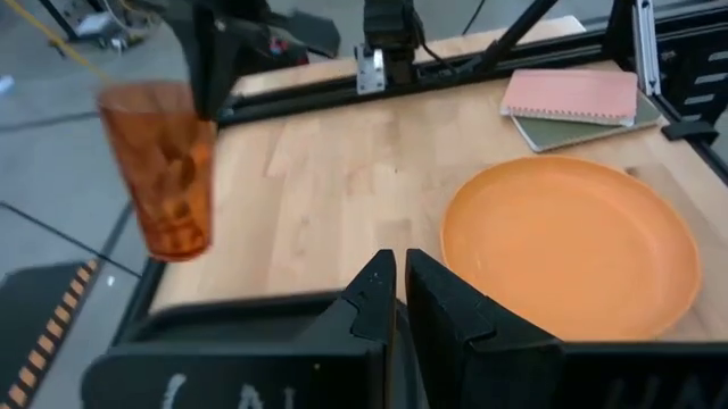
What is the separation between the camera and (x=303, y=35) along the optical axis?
0.945 feet

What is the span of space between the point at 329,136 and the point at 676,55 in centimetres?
65.1

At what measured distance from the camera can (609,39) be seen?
0.647m

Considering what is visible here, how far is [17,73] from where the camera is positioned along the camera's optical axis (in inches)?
156.48

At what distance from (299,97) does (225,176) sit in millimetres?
231

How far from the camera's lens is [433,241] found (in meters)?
0.476

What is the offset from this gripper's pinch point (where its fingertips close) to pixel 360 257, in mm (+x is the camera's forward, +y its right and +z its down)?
(373, -19, 45)

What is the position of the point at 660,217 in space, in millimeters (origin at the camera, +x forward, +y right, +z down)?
(408, 328, 10)

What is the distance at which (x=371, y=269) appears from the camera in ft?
0.295

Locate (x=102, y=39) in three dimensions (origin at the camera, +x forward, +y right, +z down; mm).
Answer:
(4165, -3021, -1939)

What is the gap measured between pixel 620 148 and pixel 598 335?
29.5cm

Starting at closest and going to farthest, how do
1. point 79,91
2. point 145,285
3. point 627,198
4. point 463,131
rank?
point 627,198, point 145,285, point 463,131, point 79,91

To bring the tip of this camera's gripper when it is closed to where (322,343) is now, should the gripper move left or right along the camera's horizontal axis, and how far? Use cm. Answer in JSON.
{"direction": "left", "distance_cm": 1.7}

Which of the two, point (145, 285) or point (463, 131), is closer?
point (145, 285)

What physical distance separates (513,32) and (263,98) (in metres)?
0.496

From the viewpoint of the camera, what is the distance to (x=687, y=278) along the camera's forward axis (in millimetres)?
357

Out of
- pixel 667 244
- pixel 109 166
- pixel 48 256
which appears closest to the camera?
pixel 667 244

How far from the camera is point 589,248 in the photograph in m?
0.427

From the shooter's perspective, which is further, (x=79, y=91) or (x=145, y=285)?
(x=79, y=91)

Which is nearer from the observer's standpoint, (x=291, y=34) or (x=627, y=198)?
(x=291, y=34)

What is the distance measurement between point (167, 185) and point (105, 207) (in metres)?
2.286

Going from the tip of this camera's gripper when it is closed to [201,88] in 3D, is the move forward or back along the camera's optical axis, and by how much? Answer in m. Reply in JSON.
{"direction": "forward", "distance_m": 0.187}

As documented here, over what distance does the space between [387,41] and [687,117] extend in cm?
62.9

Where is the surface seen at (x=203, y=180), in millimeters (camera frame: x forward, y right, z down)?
(342, -153, -26)

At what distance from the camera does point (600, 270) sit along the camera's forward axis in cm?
40.7

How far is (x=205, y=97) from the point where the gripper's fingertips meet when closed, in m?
0.263

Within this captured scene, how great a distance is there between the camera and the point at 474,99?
0.655m
